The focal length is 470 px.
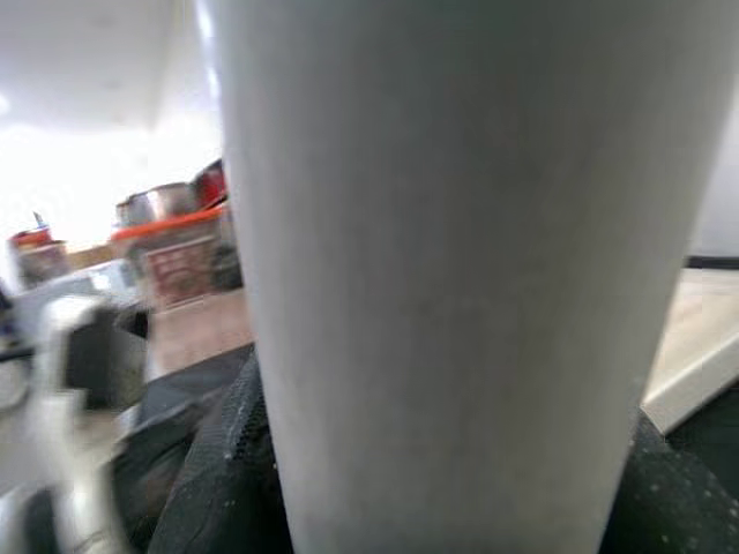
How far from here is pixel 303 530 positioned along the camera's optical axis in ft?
0.204

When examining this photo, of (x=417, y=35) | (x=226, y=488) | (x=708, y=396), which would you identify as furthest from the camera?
(x=708, y=396)

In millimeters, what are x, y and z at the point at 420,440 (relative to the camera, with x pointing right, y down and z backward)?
(6, 20, -55)

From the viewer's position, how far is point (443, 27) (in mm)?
39

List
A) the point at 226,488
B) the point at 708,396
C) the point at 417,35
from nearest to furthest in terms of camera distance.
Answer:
the point at 417,35 < the point at 226,488 < the point at 708,396

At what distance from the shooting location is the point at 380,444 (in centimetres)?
5.6

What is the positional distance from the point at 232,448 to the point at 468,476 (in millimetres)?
32

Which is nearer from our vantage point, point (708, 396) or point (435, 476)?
point (435, 476)

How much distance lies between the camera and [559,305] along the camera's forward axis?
47mm

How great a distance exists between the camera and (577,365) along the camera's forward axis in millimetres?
51

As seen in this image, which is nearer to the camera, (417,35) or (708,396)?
(417,35)

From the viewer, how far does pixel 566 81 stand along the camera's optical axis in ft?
0.132

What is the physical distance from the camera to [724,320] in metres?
0.435

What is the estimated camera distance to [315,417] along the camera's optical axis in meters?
0.058

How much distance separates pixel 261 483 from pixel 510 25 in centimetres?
6.0

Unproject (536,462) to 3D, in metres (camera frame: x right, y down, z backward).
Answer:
(0.020, 0.023, -0.056)

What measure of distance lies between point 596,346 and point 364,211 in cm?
2.9

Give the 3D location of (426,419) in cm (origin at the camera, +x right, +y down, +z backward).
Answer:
(0.7, 1.7, -5.4)

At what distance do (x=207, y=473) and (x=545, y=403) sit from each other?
44mm

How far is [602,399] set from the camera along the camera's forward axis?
0.055m
